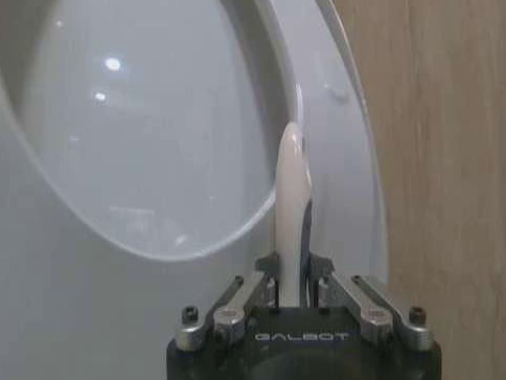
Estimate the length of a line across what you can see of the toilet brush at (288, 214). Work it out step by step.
Real span: about 1.9 cm
Endpoints: (275, 214), (309, 215)
Apparent span = sqrt((309 - 275)^2 + (215 - 214)^2) = 34 px
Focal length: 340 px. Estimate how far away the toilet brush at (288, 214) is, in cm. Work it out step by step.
Distance from the camera = focal length * real span / apparent span = 340 * 1.9 / 34 = 19.0 cm
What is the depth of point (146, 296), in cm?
17.9
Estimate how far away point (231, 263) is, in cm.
20.9
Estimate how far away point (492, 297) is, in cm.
52.1
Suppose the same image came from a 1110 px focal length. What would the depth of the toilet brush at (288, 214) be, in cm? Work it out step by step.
Distance from the camera = focal length * real span / apparent span = 1110 * 1.9 / 34 = 62.0 cm
